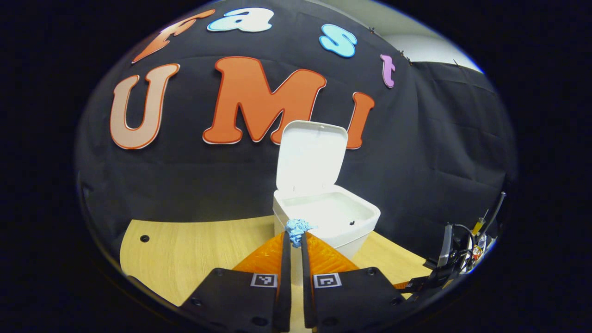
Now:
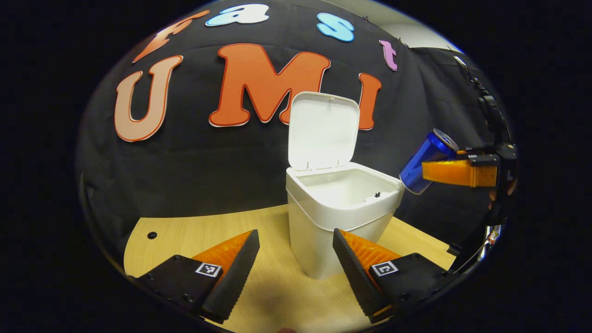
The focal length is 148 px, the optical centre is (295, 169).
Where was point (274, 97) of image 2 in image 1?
[267, 117]
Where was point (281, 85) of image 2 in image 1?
[274, 105]
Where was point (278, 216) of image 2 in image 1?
[264, 226]
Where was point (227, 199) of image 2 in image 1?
[217, 209]
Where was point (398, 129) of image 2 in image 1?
[386, 147]
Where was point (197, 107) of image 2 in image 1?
[192, 122]
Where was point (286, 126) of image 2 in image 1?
[277, 146]
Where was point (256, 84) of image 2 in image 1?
[250, 103]
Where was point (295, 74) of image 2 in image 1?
[289, 94]
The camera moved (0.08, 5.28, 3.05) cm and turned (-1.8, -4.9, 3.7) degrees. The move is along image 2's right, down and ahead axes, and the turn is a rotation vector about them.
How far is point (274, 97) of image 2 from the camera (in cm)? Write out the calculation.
In image 1: (267, 117)
Lens distortion: too large to triangulate
Estimated depth ~ 38.8 cm
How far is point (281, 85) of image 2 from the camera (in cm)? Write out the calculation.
In image 1: (274, 105)
Lens distortion: too large to triangulate
Estimated depth ~ 37.8 cm
